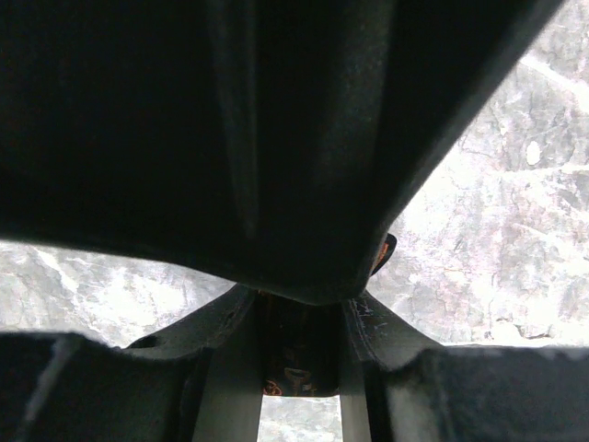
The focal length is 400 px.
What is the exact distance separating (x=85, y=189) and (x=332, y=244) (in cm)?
3.8

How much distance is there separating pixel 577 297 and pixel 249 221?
170 mm

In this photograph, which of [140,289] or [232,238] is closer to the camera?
[232,238]

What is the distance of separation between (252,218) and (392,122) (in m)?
0.03

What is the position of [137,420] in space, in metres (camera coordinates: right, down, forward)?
(-0.018, 0.023, 0.047)

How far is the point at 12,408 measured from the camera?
0.03 meters

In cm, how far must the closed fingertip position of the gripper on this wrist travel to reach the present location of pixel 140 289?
6.4

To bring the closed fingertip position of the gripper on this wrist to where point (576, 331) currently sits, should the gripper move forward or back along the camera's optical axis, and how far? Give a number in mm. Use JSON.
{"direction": "forward", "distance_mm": 21}

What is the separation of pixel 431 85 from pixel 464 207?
0.389 ft

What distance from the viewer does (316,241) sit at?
6.7 centimetres

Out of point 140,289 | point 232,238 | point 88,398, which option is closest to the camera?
point 88,398

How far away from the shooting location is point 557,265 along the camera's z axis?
159 mm

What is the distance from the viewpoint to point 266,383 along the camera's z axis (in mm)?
121

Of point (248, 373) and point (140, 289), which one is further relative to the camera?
point (140, 289)

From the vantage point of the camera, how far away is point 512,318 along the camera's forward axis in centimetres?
16.6

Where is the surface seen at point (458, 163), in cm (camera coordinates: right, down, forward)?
(6.1, -2.1, 14.3)

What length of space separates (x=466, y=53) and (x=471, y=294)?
0.15 m

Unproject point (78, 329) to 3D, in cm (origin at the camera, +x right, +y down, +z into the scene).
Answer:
(-8.5, 4.3, 16.1)

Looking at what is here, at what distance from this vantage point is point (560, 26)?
0.418 ft

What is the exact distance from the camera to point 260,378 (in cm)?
11.5

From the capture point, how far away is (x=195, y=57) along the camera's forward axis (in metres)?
0.04

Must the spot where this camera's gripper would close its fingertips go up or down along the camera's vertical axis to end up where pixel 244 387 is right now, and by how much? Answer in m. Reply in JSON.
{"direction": "down", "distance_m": 0.020}

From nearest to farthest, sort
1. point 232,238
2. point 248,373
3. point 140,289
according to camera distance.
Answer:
point 232,238, point 248,373, point 140,289

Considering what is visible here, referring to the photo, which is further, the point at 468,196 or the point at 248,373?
the point at 468,196

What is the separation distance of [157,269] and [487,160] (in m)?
0.13

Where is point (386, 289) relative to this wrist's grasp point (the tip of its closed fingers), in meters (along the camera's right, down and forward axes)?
(0.034, 0.009, 0.010)

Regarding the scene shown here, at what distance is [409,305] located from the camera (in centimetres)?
16.2
